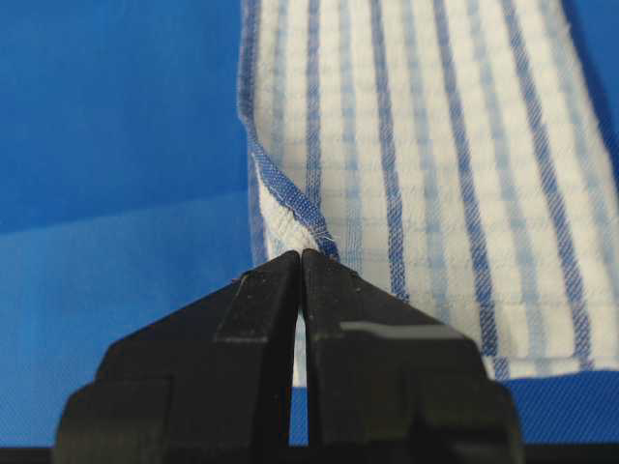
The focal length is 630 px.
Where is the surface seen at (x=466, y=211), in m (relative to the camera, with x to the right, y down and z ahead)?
(0.056, -0.010, 0.217)

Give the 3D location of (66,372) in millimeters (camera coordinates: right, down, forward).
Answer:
(-90, 50, 237)

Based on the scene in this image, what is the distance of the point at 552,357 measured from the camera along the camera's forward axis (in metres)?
0.198

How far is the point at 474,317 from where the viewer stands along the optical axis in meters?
0.203

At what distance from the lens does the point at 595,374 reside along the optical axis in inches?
7.80

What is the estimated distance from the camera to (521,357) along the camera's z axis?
199mm

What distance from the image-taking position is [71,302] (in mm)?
247

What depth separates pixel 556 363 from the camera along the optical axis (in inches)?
7.83

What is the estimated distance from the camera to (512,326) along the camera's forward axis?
201mm

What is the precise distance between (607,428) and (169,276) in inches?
6.21

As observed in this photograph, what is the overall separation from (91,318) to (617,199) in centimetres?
19.4

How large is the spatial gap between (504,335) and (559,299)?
0.021 meters

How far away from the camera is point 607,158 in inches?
8.50

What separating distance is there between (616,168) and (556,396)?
8.1cm
